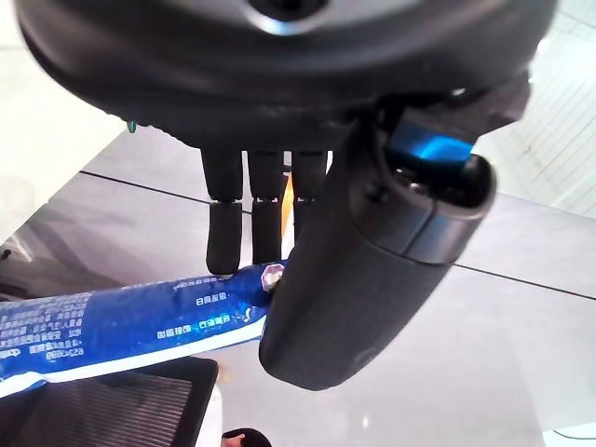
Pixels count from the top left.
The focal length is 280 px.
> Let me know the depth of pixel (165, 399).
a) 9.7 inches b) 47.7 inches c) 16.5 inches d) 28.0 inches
c
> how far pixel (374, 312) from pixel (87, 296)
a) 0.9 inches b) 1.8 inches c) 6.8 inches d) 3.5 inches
d
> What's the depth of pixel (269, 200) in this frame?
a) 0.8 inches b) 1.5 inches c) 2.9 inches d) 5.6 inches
d
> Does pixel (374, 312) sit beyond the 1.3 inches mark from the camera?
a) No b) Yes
b
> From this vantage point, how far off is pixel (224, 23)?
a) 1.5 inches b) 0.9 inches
a
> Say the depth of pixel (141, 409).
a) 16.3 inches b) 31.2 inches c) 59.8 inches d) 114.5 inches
a
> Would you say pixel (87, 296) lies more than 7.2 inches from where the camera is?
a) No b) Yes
a
